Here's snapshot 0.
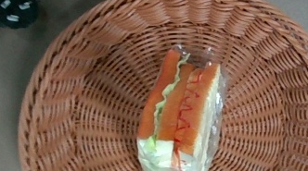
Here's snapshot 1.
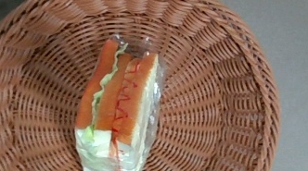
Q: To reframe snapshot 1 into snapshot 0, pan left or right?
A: left
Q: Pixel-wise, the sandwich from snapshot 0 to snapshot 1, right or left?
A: left
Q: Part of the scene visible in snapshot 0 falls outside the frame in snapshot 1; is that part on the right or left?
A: left
